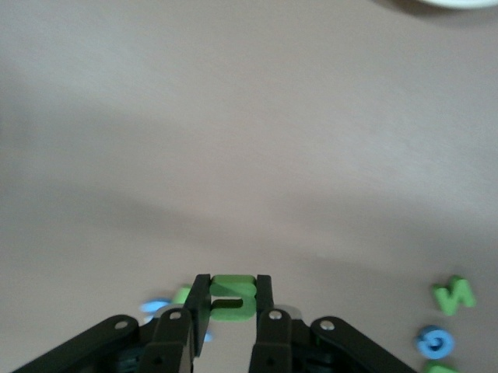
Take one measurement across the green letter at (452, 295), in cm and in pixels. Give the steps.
Physical size ≈ 3.1 cm
Edge pixels: (438, 302), (470, 288)
Size in the image = √((470 - 438)² + (302 - 288)²) = 35 px
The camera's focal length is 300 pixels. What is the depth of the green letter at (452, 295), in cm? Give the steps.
Distance from the camera = focal length × physical size / size in the image = 300 × 3.1 / 35 = 26.6 cm
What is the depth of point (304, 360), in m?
0.107
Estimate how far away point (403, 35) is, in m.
0.253
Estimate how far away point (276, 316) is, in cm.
11.8
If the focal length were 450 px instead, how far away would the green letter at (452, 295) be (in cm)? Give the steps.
Distance from the camera = focal length × physical size / size in the image = 450 × 3.1 / 35 = 39.9 cm
